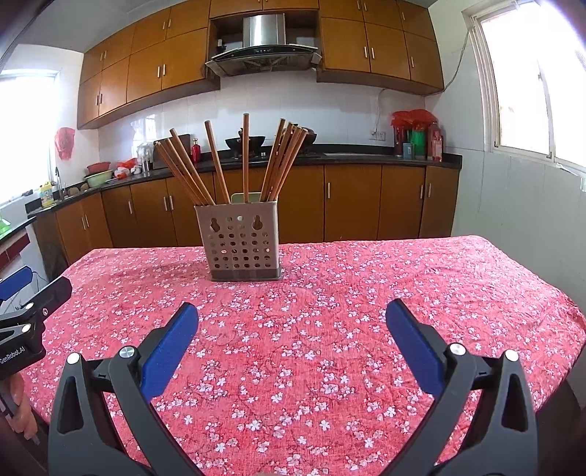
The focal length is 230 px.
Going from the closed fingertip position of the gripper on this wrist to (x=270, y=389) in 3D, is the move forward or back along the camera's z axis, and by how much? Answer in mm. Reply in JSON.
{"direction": "forward", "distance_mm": 68}

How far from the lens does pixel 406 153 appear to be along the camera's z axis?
5.570ft

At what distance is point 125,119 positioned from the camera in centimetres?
173.6

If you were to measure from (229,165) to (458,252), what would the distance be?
4.618 ft

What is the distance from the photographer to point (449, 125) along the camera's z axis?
145.6cm

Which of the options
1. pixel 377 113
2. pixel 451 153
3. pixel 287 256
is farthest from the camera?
pixel 377 113

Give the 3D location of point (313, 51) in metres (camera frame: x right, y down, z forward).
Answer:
(0.153, -1.376, 1.244)

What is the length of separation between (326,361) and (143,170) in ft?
7.82

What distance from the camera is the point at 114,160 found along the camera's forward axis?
6.218 ft

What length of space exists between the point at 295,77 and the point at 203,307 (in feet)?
6.86

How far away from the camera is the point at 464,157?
1364 millimetres

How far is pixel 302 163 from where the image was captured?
1456mm

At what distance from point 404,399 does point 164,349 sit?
22.8 cm

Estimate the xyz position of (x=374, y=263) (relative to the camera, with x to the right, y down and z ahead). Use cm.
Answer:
(16.7, 5.1, 43.8)

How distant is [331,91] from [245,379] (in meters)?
2.19

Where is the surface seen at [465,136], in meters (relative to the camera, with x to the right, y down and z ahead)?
(1.399, -0.821, 1.290)

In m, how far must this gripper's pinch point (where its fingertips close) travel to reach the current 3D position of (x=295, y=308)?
0.20

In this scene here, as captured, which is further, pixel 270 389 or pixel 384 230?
pixel 384 230

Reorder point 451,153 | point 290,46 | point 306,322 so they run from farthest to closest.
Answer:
point 451,153 > point 290,46 > point 306,322

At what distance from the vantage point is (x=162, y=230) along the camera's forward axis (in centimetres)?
161.0

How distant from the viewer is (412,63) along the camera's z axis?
4.229 feet

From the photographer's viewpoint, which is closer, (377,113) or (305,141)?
(305,141)

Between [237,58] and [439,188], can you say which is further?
[439,188]

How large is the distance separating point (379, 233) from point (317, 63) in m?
1.52

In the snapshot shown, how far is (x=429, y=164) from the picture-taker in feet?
4.74

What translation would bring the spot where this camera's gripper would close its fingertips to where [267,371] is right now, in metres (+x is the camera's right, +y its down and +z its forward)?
(-0.029, 0.111, 0.090)

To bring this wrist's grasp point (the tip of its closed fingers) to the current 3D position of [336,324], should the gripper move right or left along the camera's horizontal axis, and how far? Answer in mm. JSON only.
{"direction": "right", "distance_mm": 58}
